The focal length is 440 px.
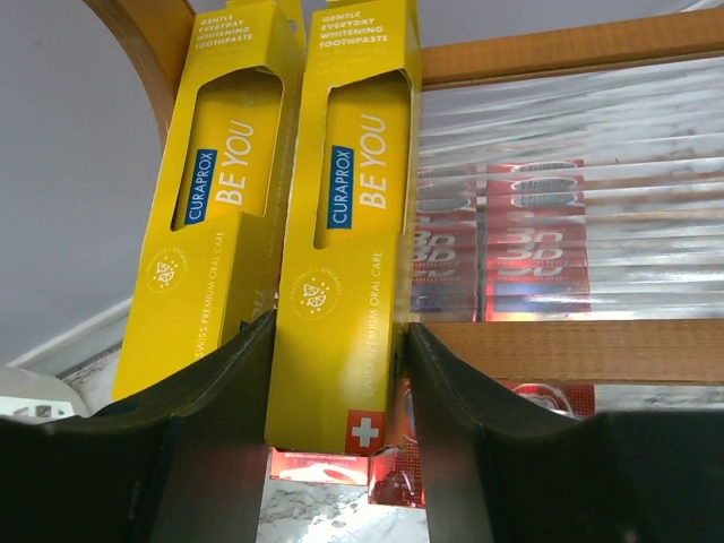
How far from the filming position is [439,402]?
0.081 meters

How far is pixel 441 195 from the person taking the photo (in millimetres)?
273

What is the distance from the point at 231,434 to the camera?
77 millimetres

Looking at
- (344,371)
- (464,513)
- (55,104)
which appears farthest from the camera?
(55,104)

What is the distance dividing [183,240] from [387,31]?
3.90 inches

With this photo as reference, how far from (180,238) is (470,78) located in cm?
13.2

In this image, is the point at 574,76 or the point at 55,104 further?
the point at 55,104

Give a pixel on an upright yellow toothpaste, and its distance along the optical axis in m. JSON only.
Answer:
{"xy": [351, 226], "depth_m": 0.136}

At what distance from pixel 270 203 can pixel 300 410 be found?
0.078 meters

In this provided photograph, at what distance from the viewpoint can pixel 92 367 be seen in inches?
14.44

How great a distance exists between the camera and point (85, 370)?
368mm

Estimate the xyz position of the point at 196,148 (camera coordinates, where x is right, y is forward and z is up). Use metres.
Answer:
(-0.062, 0.162, 0.047)

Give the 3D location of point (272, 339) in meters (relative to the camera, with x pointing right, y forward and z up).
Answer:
(-0.027, 0.127, -0.018)

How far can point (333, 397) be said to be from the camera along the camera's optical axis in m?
0.115

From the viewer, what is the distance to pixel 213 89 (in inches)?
6.71

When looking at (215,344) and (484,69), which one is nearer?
(215,344)

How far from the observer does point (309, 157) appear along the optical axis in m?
0.144

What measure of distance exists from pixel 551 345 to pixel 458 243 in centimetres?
12.6
